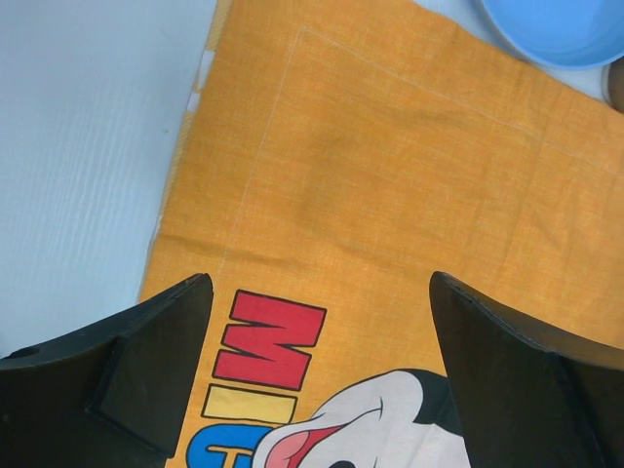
On screen, must the blue plate near (572, 34) move down or up to reach the cloth near (373, 150)? Down.
So in this shot, is the blue plate near (572, 34) right or left of the cloth near (373, 150)? Right.
Assess: does a 25 cm forward motion of the gripper take the fingertips past the cloth near (373, 150)? Answer yes or no. Yes.
After the gripper moves 14 cm in its pointing direction, are the fingertips short of the point level with the blue plate near (572, 34)? Answer yes or no. Yes.
